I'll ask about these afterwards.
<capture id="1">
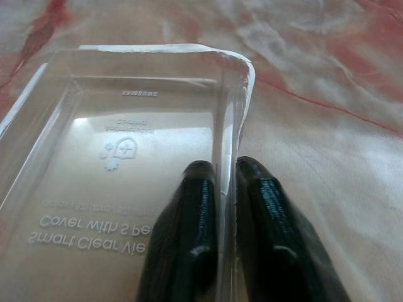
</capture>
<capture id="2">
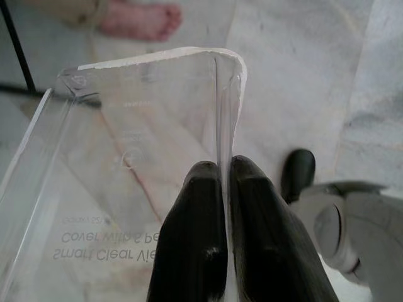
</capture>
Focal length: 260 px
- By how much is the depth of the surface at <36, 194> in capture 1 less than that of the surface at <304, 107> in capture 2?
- 0.520 m.
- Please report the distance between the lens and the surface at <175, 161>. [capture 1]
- 0.116 m.
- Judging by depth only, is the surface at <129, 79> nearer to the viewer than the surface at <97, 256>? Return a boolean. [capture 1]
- False
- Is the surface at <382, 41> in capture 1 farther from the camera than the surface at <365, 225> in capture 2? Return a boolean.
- False
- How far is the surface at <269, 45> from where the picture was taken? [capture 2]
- 0.650 m.
